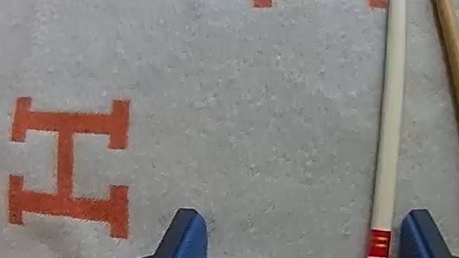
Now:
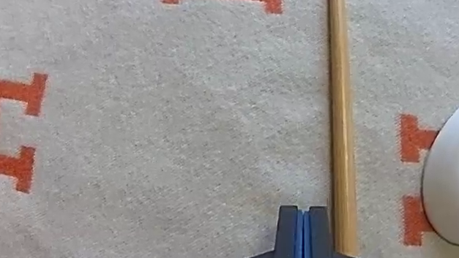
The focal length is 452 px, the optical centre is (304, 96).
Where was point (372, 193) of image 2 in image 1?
out of view
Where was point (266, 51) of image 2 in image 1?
[379, 49]
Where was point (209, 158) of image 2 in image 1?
[339, 172]
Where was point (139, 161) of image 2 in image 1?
[259, 185]
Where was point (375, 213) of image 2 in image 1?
out of view
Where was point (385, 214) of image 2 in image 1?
out of view
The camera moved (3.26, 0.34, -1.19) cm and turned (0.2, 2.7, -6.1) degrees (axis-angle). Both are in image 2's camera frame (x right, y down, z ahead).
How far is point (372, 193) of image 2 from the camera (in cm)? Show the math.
Same point in image 1: out of view, so can't triangulate
Estimated depth ≈ 14.5 cm
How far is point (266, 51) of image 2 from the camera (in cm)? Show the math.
Same point in image 1: (379, 49)
Lens distortion: small
Corrected for the turn = (379, 49) rotated by (-0.2, -2.7, 6.1) degrees = (362, 58)
Shift in x = 362 - 266 = 96 px
Pixels from centre = 362 - 304 = 58 px
Depth = (focal length * move right - pixels from centre * move ahead) / shift = (452 * 3.26 - 58 * (-1.19)) / 96 = (1473.52 - (-69.02)) / 96 = 1542.54 / 96 = 16.1 cm
